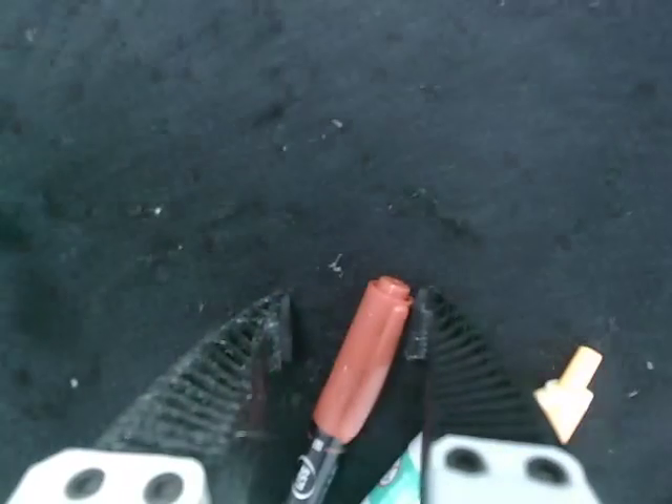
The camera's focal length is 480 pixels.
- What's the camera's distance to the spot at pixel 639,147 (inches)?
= 4.4
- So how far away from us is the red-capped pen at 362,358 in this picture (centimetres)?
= 12.2
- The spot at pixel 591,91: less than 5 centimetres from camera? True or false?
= false
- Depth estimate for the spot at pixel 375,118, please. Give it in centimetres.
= 11.1
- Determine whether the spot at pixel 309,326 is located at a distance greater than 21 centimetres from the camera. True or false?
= false
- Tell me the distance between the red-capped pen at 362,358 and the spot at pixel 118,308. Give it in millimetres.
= 66
